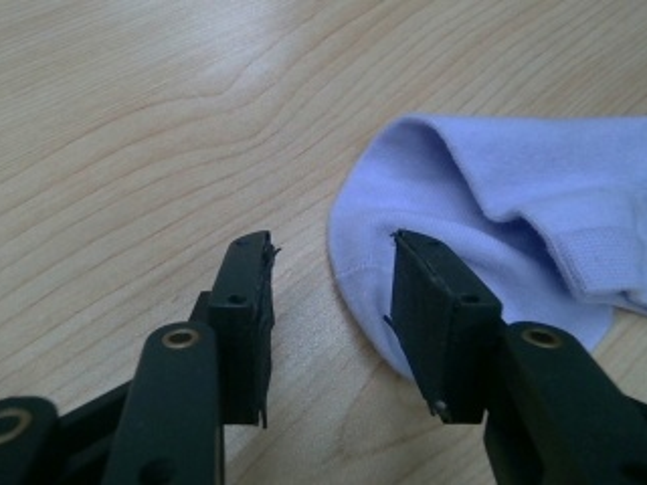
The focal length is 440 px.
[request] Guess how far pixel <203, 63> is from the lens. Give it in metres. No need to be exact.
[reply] It's 0.17 metres away.
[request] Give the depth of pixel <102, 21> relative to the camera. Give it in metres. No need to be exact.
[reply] 0.18 metres from the camera.
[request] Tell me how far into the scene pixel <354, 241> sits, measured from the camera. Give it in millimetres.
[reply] About 126 millimetres.
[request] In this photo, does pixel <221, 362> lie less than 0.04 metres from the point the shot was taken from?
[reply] No.
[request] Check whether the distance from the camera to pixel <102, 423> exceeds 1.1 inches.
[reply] Yes.
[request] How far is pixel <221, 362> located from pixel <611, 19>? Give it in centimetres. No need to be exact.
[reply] My estimate is 22 centimetres.
